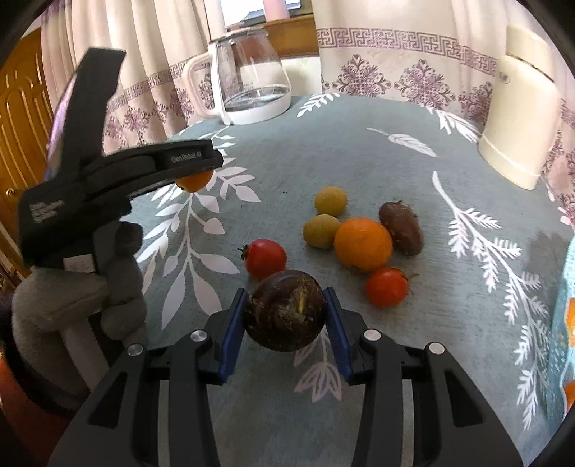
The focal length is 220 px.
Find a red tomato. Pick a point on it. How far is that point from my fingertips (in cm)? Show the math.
Where the fingertips would meet: pixel (287, 297), depth ≈ 12.9 cm
Red tomato: pixel (265, 259), depth ≈ 14.4 cm
Forward = object depth − fingertip depth = 14.4 − 12.9 = 1.5 cm
Right of the fingertips ≈ -1.4 cm
Down from the fingertips ≈ -2.2 cm
Total distance = √(forward² + right² + down²) = √(1.5² + (-1.4)² + (-2.2)²) = 3.0 cm
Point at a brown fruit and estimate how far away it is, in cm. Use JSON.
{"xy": [401, 228], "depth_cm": 13.2}
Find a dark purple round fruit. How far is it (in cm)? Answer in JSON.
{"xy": [286, 316], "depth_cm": 9.3}
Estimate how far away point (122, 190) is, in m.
0.08
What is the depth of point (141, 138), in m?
0.67
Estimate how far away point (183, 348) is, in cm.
6.5
